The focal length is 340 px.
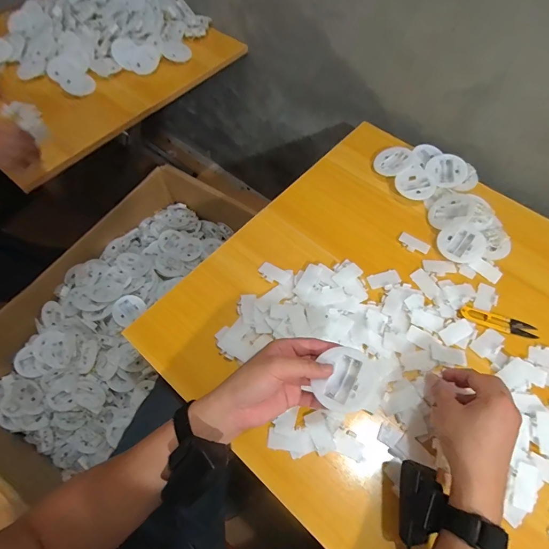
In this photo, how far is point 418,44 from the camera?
594 millimetres

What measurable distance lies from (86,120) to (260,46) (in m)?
0.444

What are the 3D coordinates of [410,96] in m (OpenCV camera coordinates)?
(0.263, -0.345, 0.658)

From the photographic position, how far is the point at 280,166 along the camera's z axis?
3.536 ft

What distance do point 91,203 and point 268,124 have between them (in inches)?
29.11

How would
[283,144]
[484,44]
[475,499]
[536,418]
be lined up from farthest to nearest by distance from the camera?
[283,144] > [484,44] > [536,418] > [475,499]

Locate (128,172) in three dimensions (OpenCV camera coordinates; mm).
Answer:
(-548, -384, 1276)

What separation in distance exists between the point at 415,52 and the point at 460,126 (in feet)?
0.503

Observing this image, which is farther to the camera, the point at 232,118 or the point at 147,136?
the point at 147,136

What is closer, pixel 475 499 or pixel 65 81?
pixel 475 499

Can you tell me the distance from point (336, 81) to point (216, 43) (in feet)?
1.060

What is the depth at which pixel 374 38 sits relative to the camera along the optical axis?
63.8 centimetres

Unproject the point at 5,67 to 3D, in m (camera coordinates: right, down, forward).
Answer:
(-0.577, -0.444, 0.727)

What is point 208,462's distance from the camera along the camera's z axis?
0.295 metres

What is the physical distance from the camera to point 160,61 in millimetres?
770

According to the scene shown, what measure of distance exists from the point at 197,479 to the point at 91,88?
2.661 ft

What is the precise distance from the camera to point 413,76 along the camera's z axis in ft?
2.074

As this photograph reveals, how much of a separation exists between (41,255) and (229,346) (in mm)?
728

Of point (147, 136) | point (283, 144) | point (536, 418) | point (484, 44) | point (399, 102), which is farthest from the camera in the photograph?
point (147, 136)

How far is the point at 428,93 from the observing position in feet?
2.065

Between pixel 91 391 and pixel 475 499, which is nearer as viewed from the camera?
pixel 475 499

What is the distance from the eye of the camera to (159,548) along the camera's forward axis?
1.301 ft

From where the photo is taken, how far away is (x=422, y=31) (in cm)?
57.6
